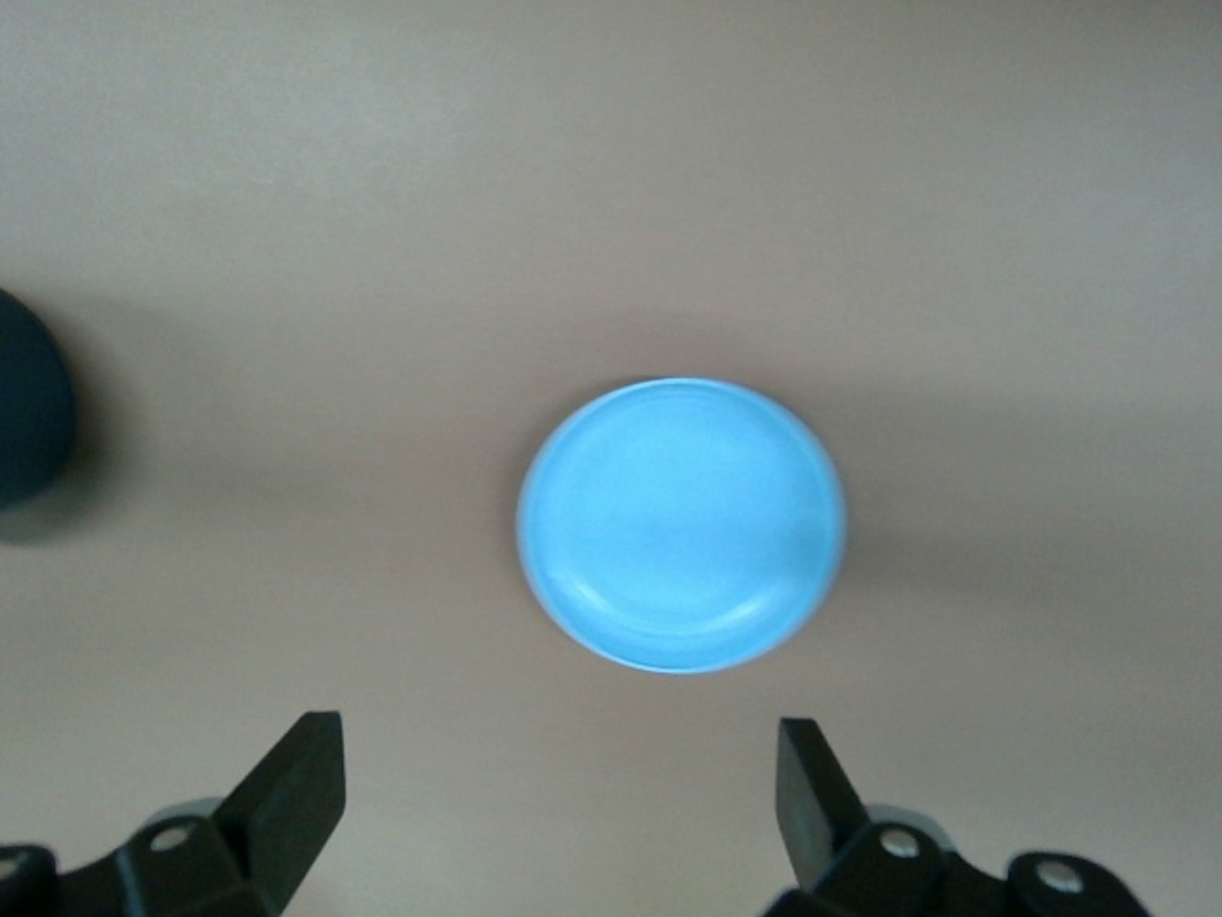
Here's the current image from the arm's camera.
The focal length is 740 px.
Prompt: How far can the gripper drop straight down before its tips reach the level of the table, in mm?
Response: The drop is 316 millimetres.

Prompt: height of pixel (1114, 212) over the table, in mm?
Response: It's 0 millimetres up.

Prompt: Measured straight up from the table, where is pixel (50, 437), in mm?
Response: It's 24 millimetres up.

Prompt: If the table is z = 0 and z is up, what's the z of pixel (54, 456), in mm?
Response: It's 17 millimetres up.

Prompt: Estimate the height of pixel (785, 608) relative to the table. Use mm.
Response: Its height is 17 millimetres.

